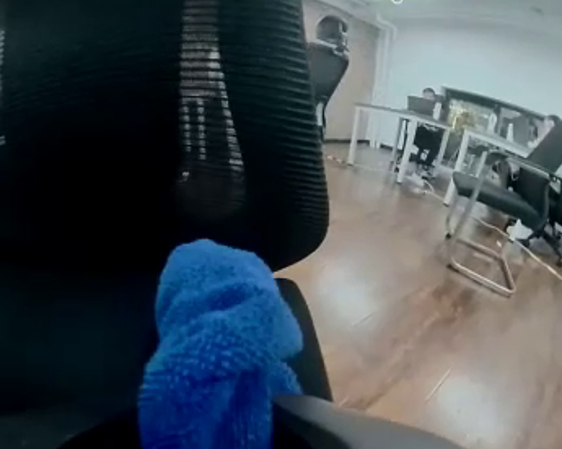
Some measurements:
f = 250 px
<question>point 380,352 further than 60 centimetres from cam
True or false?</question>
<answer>true</answer>
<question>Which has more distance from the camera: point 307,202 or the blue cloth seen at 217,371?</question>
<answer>point 307,202</answer>
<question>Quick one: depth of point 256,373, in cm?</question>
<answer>about 7.0 centimetres</answer>
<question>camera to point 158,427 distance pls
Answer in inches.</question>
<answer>about 2.1 inches</answer>
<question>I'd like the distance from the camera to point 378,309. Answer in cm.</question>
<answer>about 99.1 centimetres</answer>
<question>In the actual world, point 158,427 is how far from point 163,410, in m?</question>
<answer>about 0.006 metres</answer>
